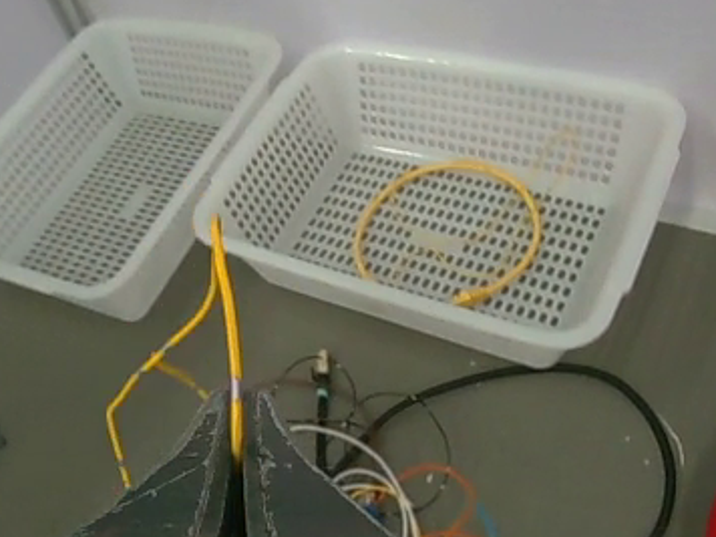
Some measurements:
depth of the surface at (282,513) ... 8.6 cm
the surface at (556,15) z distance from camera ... 66.5 cm
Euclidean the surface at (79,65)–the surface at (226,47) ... 17.9 cm
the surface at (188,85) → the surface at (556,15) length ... 41.8 cm
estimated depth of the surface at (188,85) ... 89.1 cm
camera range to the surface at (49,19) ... 89.0 cm
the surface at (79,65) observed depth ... 87.0 cm
